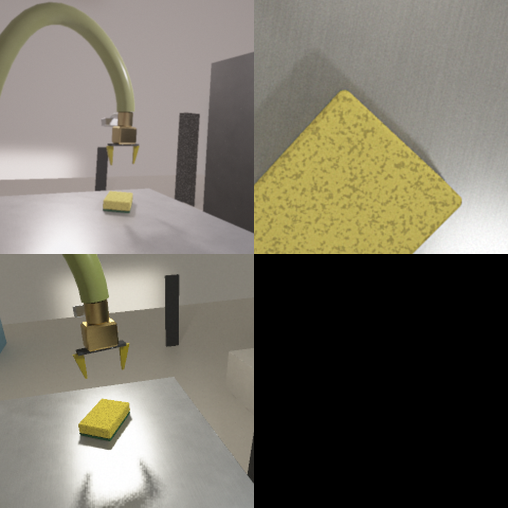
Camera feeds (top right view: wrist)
What's the distance from my viewpoint to pixel (397, 73), in cm? Round it.
About 23 centimeters.
Pixel (473, 148) is how far from the camera, in cm? Round it.
About 24 centimeters.
Could you estimate how far the sponge near (320, 230) is from the camera, in cm? Round it.
About 20 centimeters.
Camera distance of pixel (274, 244), in cm? Round it.
About 20 centimeters.
